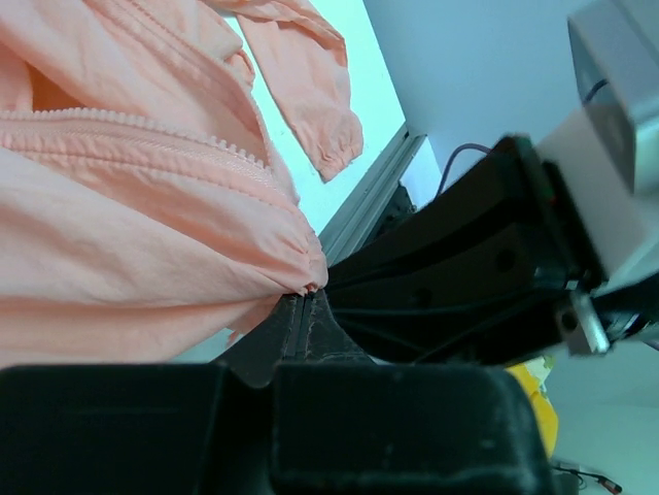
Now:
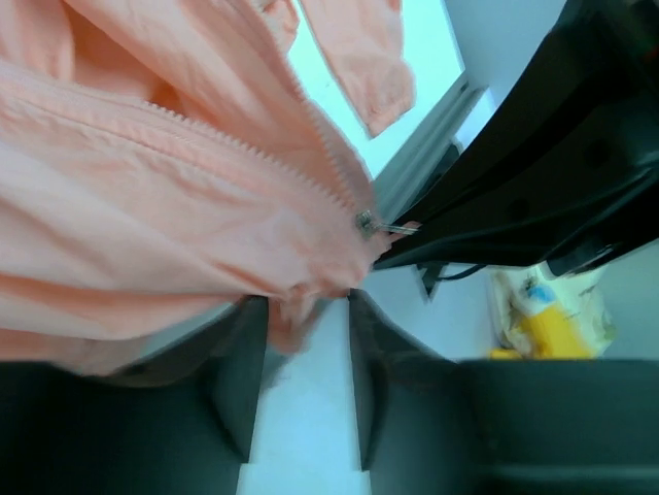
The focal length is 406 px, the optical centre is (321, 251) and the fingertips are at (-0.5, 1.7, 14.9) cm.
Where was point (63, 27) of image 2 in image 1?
[23, 80]
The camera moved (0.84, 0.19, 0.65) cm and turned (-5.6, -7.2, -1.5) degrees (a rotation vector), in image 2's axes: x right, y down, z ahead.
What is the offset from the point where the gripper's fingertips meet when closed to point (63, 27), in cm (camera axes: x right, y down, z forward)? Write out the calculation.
Match in image 1: (23, 80)
Lens distortion: small
Corrected for the turn = (23, 80) rotated by (5.6, 7.2, 1.5) degrees = (89, 40)
Disparity in x = 89 - 63 = 26 px
Pixels from centre = 89 - 321 = -232 px
Depth = (focal length * move right - pixels from centre * move ahead) / disparity = (406 * 0.84 - (-232) * 0.65) / 26 = (341.04 - (-150.8)) / 26 = 491.84 / 26 = 18.9 cm
Right of the camera ≈ -12.2 cm
Down from the camera ≈ -10.6 cm
Offset = (right, down, depth) - fingertips = (-12.2, -10.6, 18.9) - (-0.5, 1.7, 14.9) = (-11.7, -12.3, 4.0) cm
Between the fingers? no
